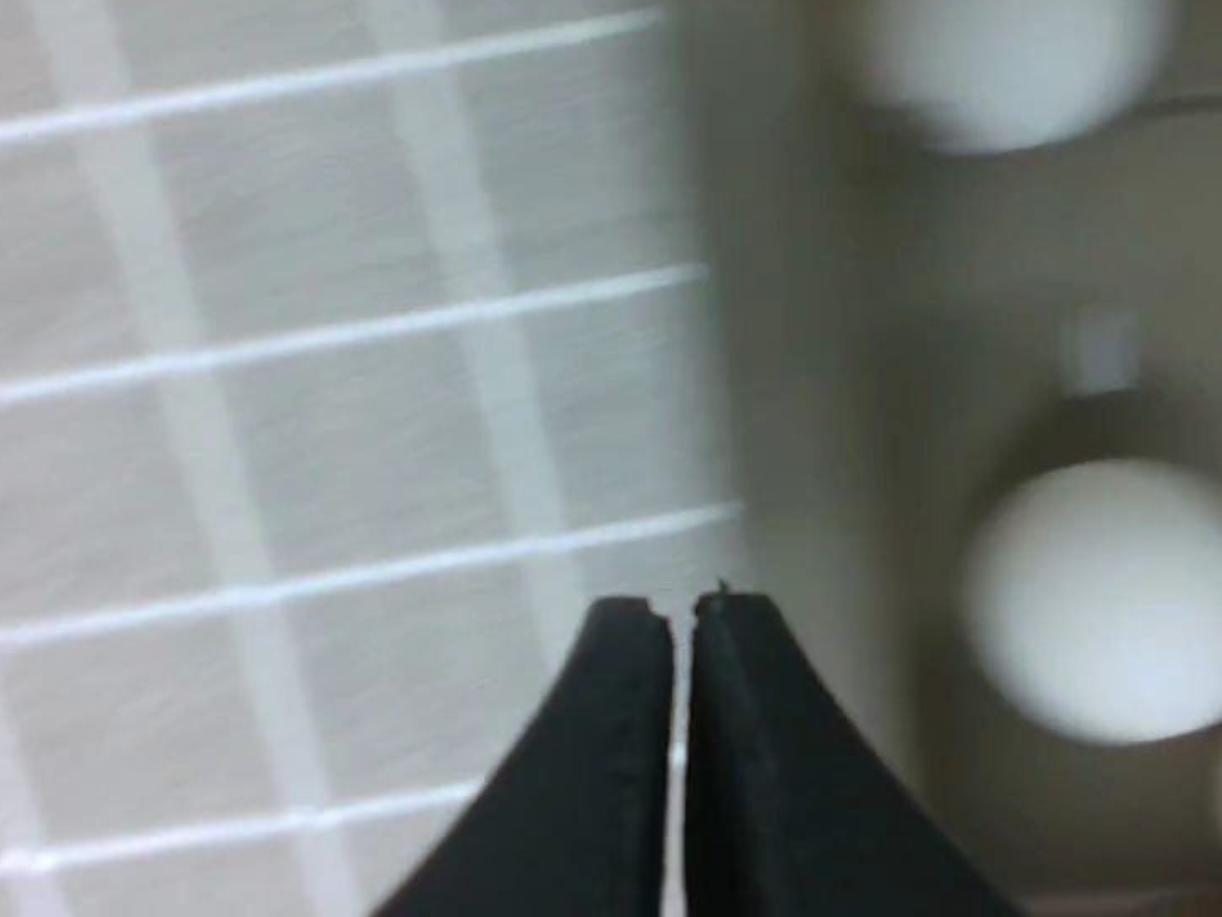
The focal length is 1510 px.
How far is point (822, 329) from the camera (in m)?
0.231
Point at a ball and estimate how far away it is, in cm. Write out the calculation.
Pixel: (1125, 600)
Endpoints: (1098, 463), (1153, 739)
Span in the image = sqrt((1153 - 1098)**2 + (739 - 463)**2) = 281 px
Actual span ~ 4.1 cm
Distance from the camera = focal length * actual span / span in the image = 1510 * 4.1 / 281 = 22.0 cm
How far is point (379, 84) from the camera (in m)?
0.223
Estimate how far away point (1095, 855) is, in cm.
24.8
